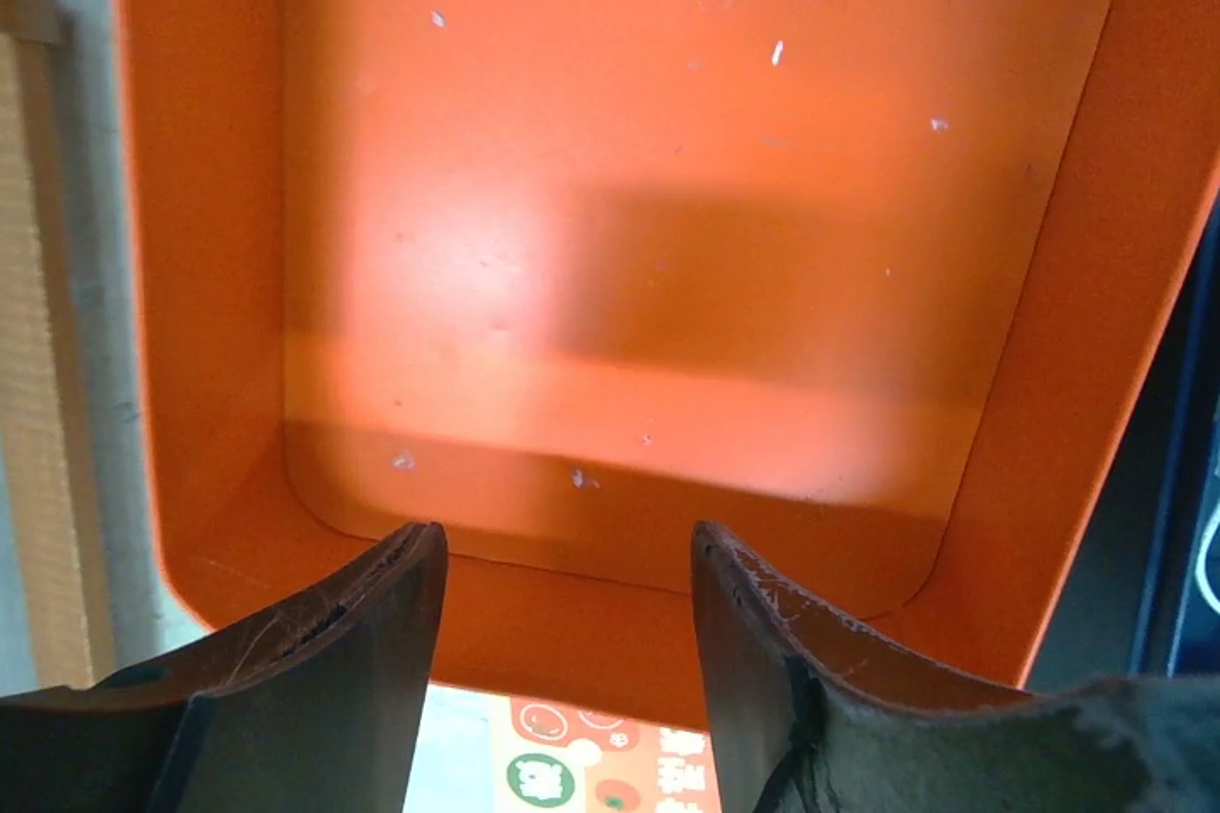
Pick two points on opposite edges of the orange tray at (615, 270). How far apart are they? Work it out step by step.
Real size: about 18.5 cm
Edges: (143, 363), (1146, 363)
Apparent size = 1146 - 143 = 1003 px
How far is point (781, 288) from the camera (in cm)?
17.8
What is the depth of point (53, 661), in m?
0.214
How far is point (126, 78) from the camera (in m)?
0.124
